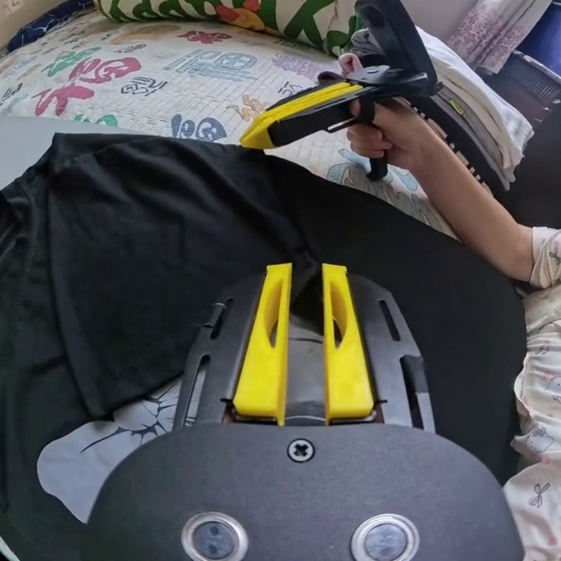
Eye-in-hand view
- pixel (217, 232) depth (from camera): 224 mm.
- pixel (245, 244) depth (from camera): 227 mm.
- pixel (171, 345) depth (from camera): 188 mm.
